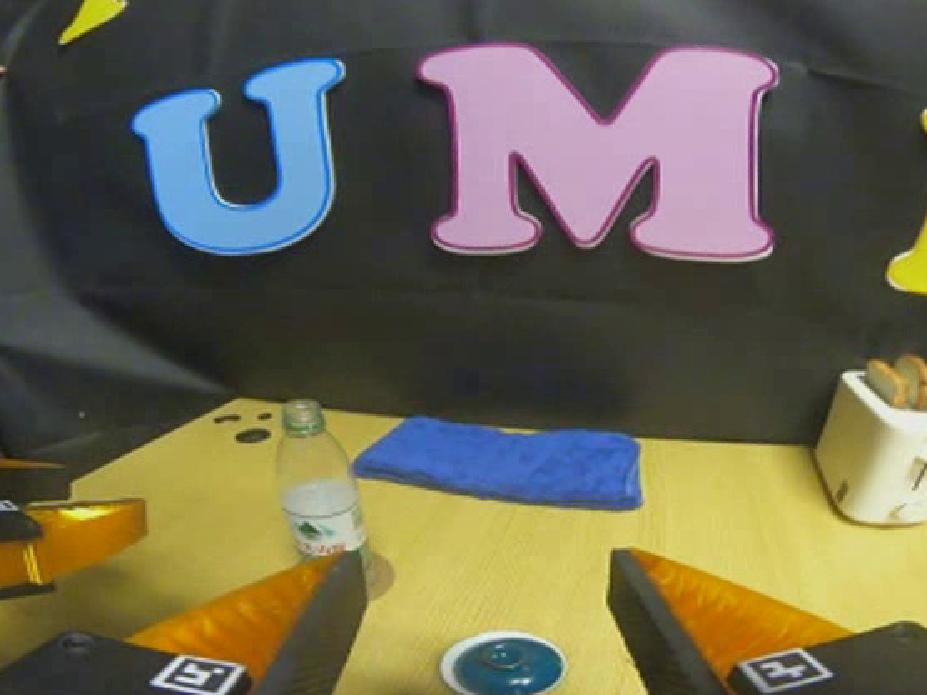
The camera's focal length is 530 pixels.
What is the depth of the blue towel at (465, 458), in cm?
68.5
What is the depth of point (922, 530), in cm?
44.3
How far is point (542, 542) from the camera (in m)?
0.529
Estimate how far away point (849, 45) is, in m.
0.374
